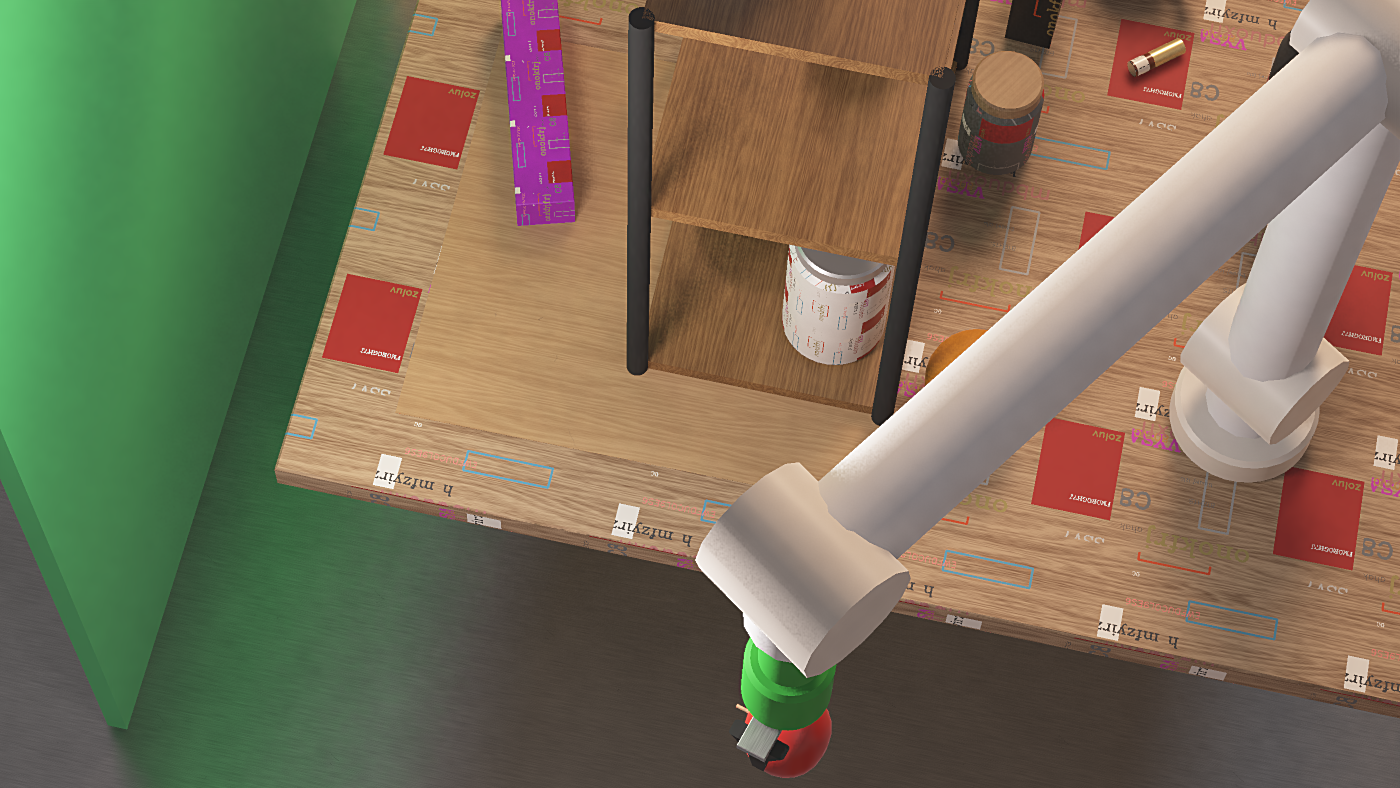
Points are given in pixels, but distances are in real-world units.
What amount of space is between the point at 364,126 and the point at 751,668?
5.141 feet

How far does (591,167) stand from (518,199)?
0.086 metres

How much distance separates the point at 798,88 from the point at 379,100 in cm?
121.6

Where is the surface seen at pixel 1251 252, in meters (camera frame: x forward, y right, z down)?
(2.566, 0.455, -0.117)

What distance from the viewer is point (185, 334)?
3.029 metres

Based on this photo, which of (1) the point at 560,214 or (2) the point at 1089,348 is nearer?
(2) the point at 1089,348

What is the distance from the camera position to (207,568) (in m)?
3.201

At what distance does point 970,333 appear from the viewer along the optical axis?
2.451 meters

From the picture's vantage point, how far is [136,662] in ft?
10.188

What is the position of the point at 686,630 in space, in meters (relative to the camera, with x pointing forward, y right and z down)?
(3.184, -0.014, 0.242)

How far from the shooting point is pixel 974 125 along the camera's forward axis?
2535mm

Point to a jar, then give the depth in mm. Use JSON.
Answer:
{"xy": [834, 304], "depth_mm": 2396}

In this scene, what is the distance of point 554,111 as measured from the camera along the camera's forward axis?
256.6cm

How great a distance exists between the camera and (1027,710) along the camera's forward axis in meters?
3.155

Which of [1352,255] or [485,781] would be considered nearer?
[1352,255]

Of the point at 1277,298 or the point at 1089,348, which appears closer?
the point at 1089,348

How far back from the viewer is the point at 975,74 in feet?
8.239

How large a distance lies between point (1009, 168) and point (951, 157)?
0.052m
